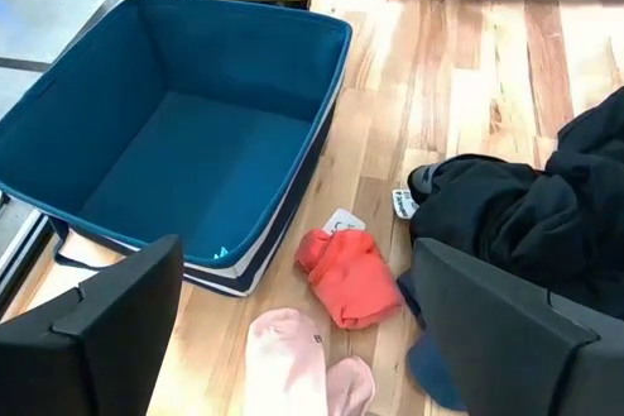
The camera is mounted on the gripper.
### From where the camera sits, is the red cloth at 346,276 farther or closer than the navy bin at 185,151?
Closer

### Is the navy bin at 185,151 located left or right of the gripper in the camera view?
Left

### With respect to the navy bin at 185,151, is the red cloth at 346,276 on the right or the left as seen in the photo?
Right

